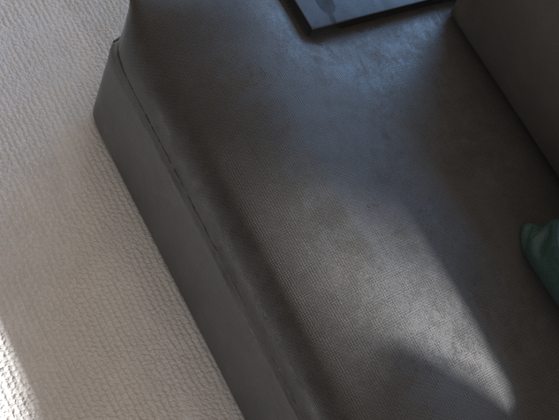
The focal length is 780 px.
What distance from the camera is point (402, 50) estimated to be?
1.39m

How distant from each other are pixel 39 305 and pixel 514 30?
0.94m

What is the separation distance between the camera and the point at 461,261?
47.5 inches

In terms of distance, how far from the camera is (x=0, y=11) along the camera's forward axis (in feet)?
5.39

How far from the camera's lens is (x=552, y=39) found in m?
1.25

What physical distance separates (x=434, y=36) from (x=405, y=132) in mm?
249

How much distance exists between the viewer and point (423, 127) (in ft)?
4.33

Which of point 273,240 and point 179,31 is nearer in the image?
point 273,240

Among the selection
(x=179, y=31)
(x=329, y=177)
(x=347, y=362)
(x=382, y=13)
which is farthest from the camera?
(x=382, y=13)

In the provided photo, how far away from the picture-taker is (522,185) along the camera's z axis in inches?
52.5

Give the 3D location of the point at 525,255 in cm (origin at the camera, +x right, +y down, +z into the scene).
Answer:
(40, 7, 125)

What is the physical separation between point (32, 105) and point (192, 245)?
0.48m

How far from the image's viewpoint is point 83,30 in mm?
1678

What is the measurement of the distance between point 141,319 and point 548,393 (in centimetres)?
72

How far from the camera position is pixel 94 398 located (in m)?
1.34

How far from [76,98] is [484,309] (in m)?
0.91

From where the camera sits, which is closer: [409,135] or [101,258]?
[409,135]

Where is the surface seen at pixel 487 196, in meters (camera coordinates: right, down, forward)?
(0.35, -0.02, 1.29)

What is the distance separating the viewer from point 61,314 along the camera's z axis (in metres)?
1.39

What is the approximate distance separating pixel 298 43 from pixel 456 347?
0.57m

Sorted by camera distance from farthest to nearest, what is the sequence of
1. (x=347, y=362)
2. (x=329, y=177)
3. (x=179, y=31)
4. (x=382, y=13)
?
1. (x=382, y=13)
2. (x=179, y=31)
3. (x=329, y=177)
4. (x=347, y=362)

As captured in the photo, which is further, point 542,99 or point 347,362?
point 542,99

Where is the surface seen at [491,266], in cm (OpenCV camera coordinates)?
(34, 9, 122)
